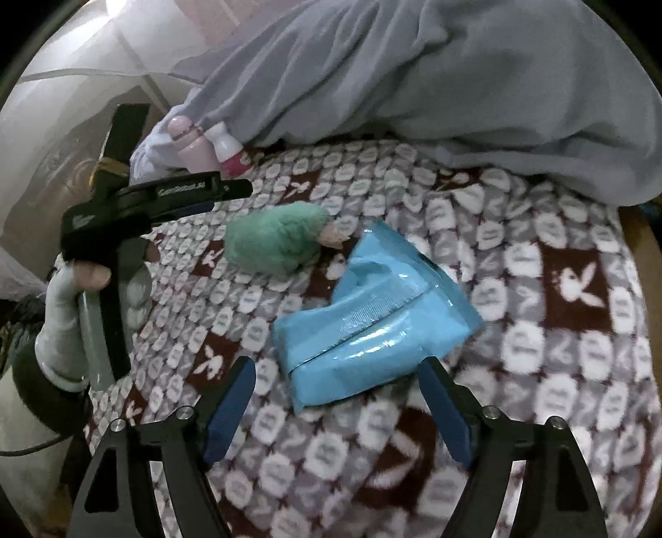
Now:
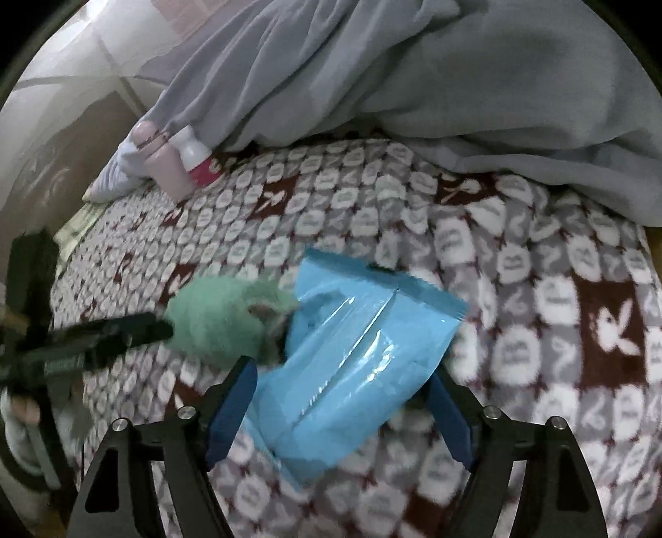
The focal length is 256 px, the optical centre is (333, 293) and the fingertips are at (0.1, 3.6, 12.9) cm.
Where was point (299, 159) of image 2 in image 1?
[322, 155]
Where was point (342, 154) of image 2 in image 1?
[358, 152]
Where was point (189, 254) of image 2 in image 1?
[222, 233]
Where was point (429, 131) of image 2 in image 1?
[427, 133]
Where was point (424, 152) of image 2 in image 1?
[426, 151]
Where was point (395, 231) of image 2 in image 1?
[397, 209]
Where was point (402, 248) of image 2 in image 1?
[401, 221]
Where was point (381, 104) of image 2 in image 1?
[390, 112]
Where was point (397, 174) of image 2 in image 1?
[402, 168]
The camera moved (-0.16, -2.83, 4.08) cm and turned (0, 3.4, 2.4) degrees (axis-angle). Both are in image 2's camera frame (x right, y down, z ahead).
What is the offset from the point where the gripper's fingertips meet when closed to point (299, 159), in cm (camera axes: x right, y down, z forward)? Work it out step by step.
In image 1: (322, 155)
Lens distortion: too large to triangulate
Depth by eye ~ 25.3 cm
Right of the camera ~ -3.7 cm
Down from the camera ~ -14.8 cm
From the fingertips = (right, down, depth) - fingertips = (-3.7, -14.8, 25.3) - (0.1, 3.6, 12.9) = (-3.8, -18.4, 12.4) cm
If I closed now, would that point be between the fingertips? no
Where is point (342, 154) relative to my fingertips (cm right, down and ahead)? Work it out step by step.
In image 1: (358, 152)
Lens distortion: too large to triangulate
Depth by eye ~ 22.7 cm
Right of the camera ~ 1.0 cm
Down from the camera ~ -13.8 cm
From the fingertips = (right, down, depth) - fingertips = (1.0, -13.8, 22.7) - (0.1, 3.6, 12.9) = (0.9, -17.4, 9.8) cm
If I closed now, would that point be between the fingertips? no
